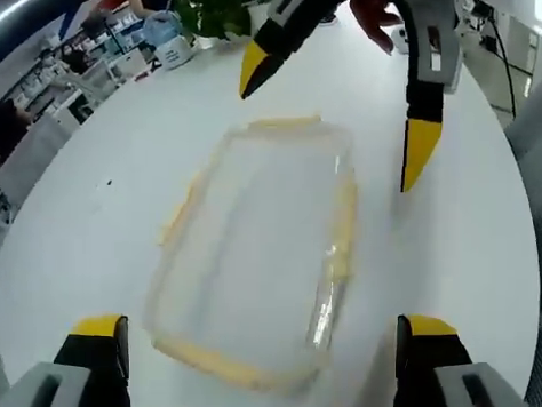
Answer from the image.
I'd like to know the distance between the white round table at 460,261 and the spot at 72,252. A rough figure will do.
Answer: 49 centimetres
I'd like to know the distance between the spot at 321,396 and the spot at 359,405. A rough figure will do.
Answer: 3 centimetres
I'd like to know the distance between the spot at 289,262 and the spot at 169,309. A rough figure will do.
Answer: 12 centimetres
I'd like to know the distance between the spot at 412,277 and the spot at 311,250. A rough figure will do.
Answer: 9 centimetres
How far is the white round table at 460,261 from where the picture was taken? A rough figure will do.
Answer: 15 centimetres
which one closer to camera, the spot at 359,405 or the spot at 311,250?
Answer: the spot at 359,405
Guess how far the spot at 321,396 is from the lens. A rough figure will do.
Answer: 13 centimetres
